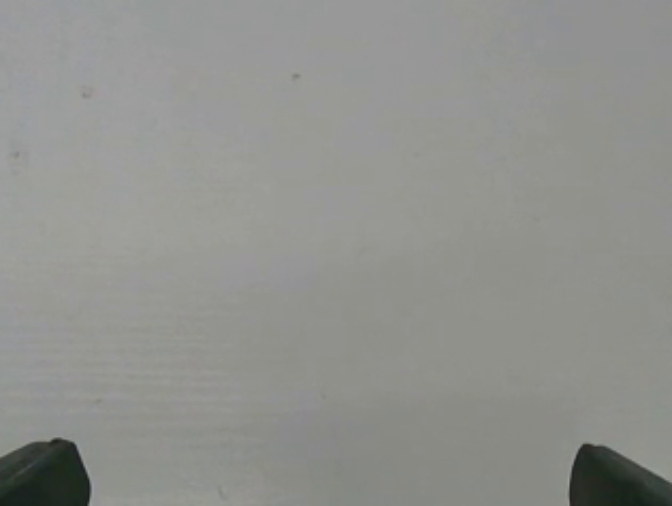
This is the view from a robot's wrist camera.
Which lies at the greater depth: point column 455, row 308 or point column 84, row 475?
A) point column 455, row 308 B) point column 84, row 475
A

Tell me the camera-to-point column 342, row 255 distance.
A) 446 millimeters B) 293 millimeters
B

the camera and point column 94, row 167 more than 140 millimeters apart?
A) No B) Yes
B

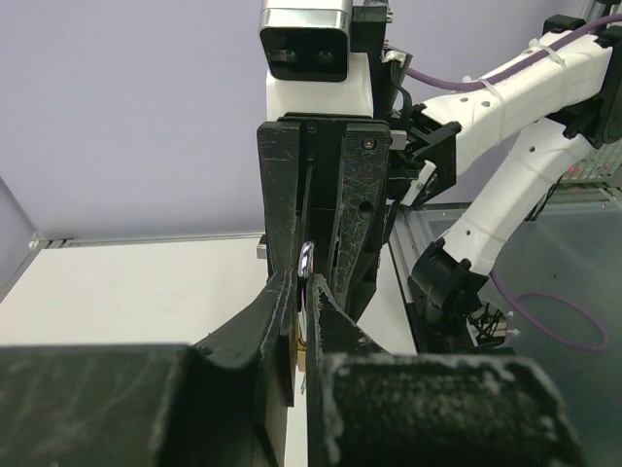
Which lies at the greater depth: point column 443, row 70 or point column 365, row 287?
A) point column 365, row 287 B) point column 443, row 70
B

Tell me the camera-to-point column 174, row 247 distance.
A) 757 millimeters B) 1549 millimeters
A

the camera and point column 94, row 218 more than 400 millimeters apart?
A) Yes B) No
A

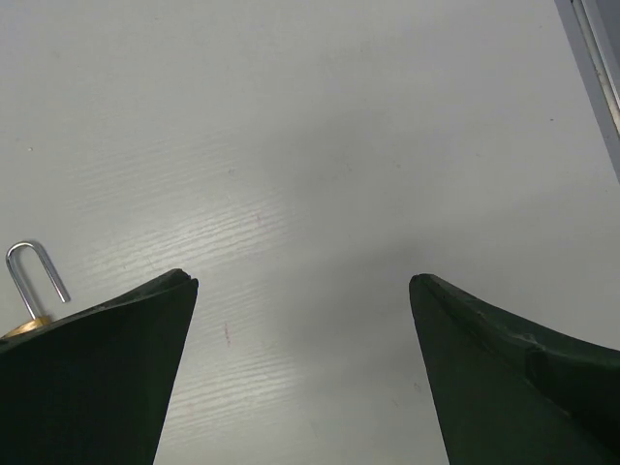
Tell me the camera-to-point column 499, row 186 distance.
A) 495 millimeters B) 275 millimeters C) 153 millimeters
B

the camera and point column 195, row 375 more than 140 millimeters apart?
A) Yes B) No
A

